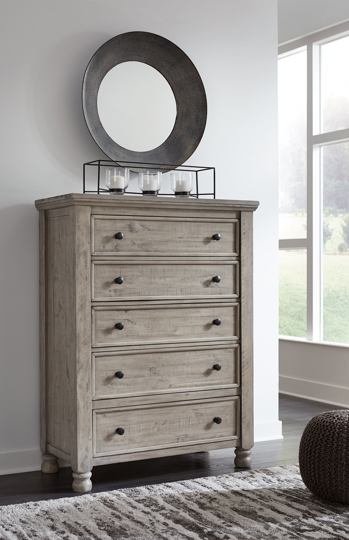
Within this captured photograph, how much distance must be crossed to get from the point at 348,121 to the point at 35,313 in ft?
9.10

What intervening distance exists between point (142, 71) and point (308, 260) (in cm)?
221

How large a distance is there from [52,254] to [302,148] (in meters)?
2.75

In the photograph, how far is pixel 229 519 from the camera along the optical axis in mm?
2107

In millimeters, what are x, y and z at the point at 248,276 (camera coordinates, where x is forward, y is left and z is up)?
(2756, -345, -30)

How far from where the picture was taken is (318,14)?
13.6 feet

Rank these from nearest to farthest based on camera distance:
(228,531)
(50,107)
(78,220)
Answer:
(228,531) → (78,220) → (50,107)

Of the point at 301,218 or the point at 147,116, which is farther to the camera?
the point at 301,218

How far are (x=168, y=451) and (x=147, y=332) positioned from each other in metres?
0.52

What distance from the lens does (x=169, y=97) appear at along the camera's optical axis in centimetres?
304

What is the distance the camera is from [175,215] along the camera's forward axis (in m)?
2.58

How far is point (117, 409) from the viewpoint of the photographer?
2.45m

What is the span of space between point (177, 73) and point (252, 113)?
513 mm

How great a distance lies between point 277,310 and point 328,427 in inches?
44.1

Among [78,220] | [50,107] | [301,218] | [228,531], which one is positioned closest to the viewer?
[228,531]

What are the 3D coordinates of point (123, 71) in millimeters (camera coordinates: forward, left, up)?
(2902, 251, 971)

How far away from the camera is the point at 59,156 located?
2826 mm

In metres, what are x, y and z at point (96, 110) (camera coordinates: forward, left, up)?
(2.83, 0.37, 0.76)

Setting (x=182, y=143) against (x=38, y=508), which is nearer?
(x=38, y=508)

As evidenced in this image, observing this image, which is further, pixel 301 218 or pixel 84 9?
pixel 301 218

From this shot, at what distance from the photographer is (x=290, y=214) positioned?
15.7 feet

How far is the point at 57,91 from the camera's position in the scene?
2809mm

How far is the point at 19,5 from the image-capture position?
8.89ft
